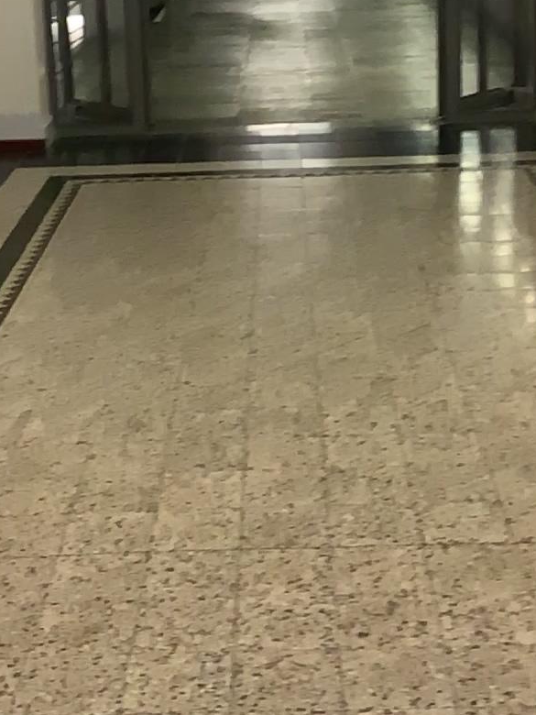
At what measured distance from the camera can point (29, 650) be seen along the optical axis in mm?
2909

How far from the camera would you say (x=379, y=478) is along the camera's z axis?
359 centimetres

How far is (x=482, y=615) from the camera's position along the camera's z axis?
298 cm

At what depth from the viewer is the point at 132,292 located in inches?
197

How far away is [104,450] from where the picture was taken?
12.5ft

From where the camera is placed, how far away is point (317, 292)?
4.93 m
